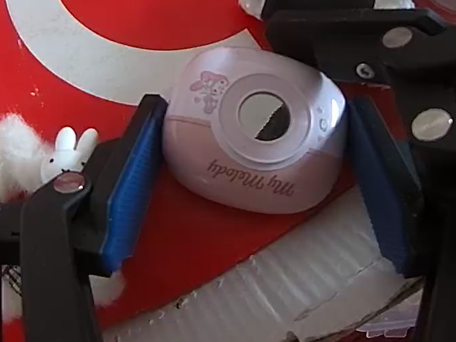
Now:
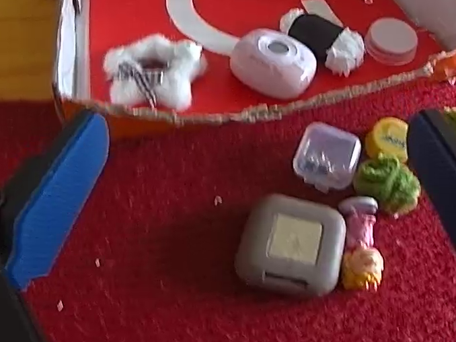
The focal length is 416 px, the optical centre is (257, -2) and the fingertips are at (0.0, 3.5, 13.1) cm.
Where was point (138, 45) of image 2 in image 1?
out of view
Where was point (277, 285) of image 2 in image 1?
out of view
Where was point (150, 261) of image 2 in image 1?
out of view
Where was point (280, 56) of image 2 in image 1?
[278, 147]
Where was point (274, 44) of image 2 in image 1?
[257, 109]
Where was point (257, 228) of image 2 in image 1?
out of view
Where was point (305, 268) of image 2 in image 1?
out of view
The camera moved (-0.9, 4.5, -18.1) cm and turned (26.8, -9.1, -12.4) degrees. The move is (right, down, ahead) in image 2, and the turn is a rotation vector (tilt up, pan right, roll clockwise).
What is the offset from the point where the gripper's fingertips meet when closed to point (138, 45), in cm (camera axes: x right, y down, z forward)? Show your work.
Match in image 1: out of view, so can't triangulate
Depth by eye ≈ 26.1 cm
Right of the camera ≈ -7.7 cm
Down from the camera ≈ 3.1 cm
From the fingertips = (right, down, depth) - fingertips = (-7.7, 3.1, 26.1) - (0.0, 3.5, 13.1) = (-7.7, -0.4, 13.0) cm
Between the fingers? no
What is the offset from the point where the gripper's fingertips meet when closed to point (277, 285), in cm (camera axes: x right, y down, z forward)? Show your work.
Match in image 1: out of view, so can't triangulate
Depth by eye ≈ 15.8 cm
Right of the camera ≈ 0.9 cm
Down from the camera ≈ 13.2 cm
From the fingertips = (right, down, depth) - fingertips = (0.9, 13.2, 15.8) - (0.0, 3.5, 13.1) = (0.9, 9.7, 2.7) cm
Between the fingers? no
